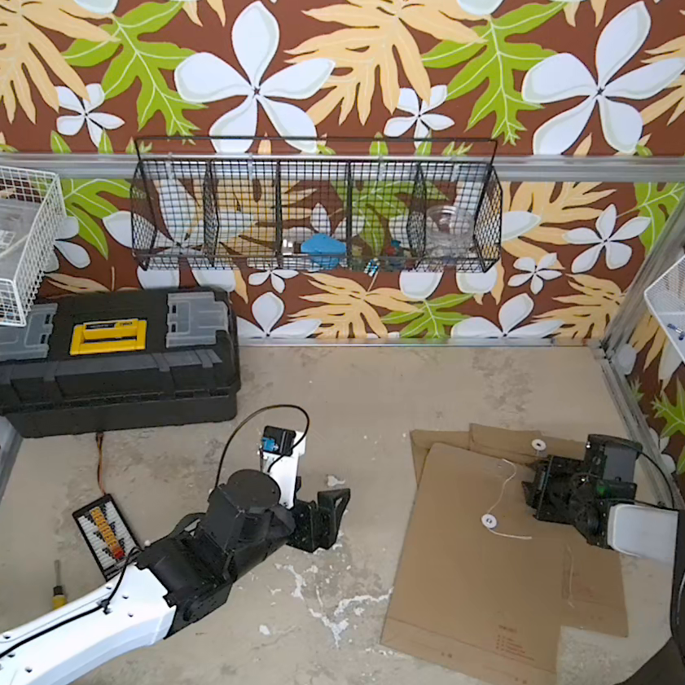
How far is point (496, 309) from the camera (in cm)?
121.1
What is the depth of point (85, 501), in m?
0.992
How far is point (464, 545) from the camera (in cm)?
94.5
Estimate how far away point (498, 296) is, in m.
1.188
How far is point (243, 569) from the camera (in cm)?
63.3
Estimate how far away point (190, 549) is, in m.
0.633
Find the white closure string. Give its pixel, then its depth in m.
(489, 520), 0.965 m
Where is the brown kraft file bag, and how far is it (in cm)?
(479, 588), 91.4 cm
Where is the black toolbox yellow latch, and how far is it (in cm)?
(107, 359), 97.7 cm
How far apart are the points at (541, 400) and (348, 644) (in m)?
0.602
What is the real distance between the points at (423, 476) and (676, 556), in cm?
50.7
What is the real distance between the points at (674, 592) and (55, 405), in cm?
88.3
